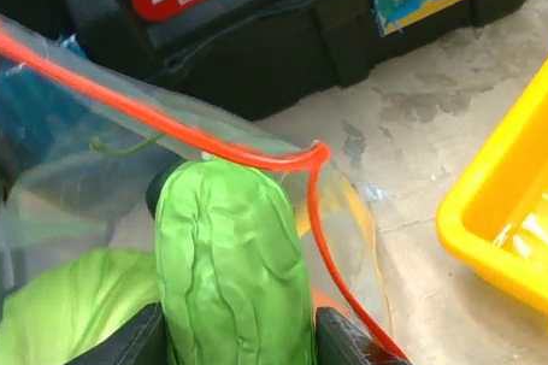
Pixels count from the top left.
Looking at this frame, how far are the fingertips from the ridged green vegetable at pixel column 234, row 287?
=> 2.5 centimetres
